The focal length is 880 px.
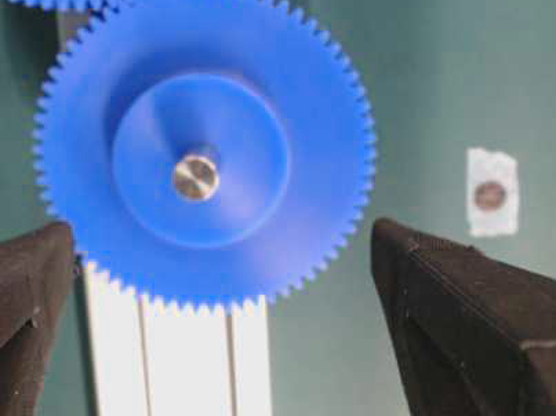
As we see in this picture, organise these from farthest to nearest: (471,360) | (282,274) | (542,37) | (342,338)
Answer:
(342,338) > (542,37) > (282,274) > (471,360)

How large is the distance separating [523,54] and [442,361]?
0.194 meters

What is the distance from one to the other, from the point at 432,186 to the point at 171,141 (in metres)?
0.111

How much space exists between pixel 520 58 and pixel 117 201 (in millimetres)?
148

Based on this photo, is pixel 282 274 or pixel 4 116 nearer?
pixel 282 274

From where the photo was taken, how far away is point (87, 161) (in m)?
0.259

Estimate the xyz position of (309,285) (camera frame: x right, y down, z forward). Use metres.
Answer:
(0.012, 0.029, 0.329)

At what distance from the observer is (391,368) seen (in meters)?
0.339

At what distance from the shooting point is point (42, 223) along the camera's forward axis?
32.3 centimetres

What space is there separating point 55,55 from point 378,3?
0.114 m

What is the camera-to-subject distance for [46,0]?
0.255 meters

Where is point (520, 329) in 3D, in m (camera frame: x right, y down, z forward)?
(0.028, 0.014, 0.103)

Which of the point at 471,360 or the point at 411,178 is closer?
the point at 471,360

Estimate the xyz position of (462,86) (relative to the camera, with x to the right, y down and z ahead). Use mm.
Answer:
(65, -43, 309)

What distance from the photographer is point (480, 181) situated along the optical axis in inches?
12.56

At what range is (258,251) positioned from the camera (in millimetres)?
267

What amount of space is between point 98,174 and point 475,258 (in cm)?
15.3

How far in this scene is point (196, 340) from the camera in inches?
12.71

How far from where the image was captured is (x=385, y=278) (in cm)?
15.3

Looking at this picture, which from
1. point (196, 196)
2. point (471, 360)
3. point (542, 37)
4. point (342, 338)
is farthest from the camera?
point (342, 338)

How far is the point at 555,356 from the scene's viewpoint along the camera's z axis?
0.313 feet

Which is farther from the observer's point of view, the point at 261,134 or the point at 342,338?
the point at 342,338
